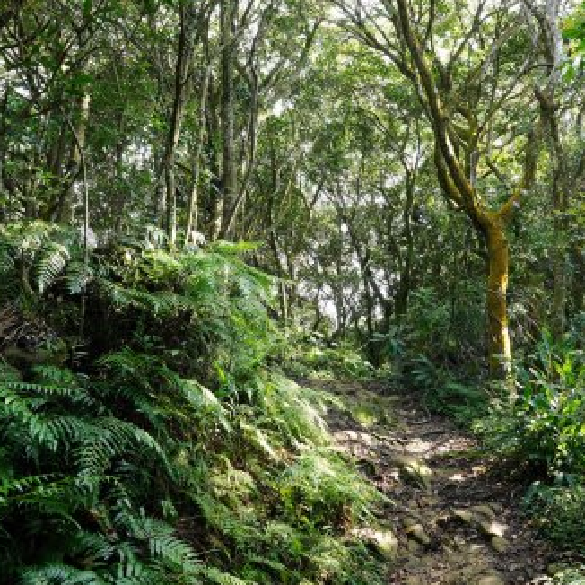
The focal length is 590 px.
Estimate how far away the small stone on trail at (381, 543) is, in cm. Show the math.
Opposite edges: (362, 529), (397, 555)
Real size ≈ 37.8 cm
Size in the image = √((397 − 362)² + (555 − 529)²) = 44 px
Distance = focal length × real size / size in the image = 590 × 37.8 / 44 = 506.9 cm
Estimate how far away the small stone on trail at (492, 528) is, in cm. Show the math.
Opposite edges: (476, 525), (508, 528)
Real size ≈ 29.9 cm
Size in the image = √((508 − 476)² + (528 − 525)²) = 32 px
Distance = focal length × real size / size in the image = 590 × 29.9 / 32 = 551.3 cm
